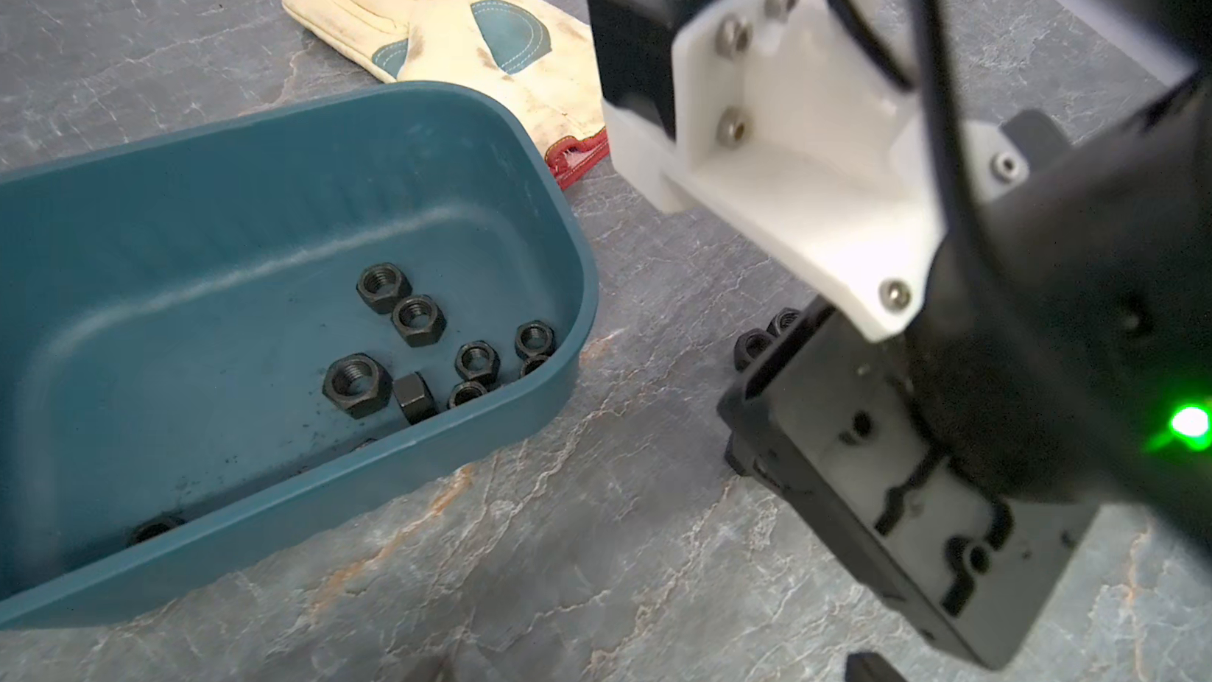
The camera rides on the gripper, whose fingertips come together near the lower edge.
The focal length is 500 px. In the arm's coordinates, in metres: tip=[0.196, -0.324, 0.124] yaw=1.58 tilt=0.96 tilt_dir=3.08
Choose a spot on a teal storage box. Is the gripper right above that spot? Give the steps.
Teal storage box: at (149, 307)
Going straight down, the gripper lands at: (615, 677)
Gap right in the image ≈ -0.227 m
Gap up in the image ≈ 0.145 m
Image right, in the arm's axes = (cos(yaw), sin(yaw)) = (cos(1.58), sin(1.58)) = (-0.009, 1.000)
Image up, in the arm's axes = (-sin(yaw), cos(yaw)) = (-1.000, -0.009)
Move = gap right × image right + gap up × image up = -0.227 × (-0.009, 1.000) + 0.145 × (-1.000, -0.009) = (-0.143, -0.228) m
New position = tip + move = (0.196, -0.324) + (-0.143, -0.228) = (0.053, -0.552) m
Distance to move = √((-0.143)² + (-0.228)²) = 0.269 m
Lined up (within 0.02 m)? 0.269 ≥ 0.02, so no
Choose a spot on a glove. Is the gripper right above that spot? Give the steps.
Glove: at (449, 22)
Going straight down, the gripper lands at: (615, 677)
Gap right in the image ≈ -0.118 m
Gap up in the image ≈ 0.348 m
Image right, in the arm's axes = (cos(yaw), sin(yaw)) = (cos(1.58), sin(1.58)) = (-0.009, 1.000)
Image up, in the arm's axes = (-sin(yaw), cos(yaw)) = (-1.000, -0.009)
Move = gap right × image right + gap up × image up = -0.118 × (-0.009, 1.000) + 0.348 × (-1.000, -0.009) = (-0.347, -0.121) m
New position = tip + move = (0.196, -0.324) + (-0.347, -0.121) = (-0.151, -0.445) m
Distance to move = √((-0.347)² + (-0.121)²) = 0.367 m
Lined up (within 0.02 m)? 0.367 ≥ 0.02, so no
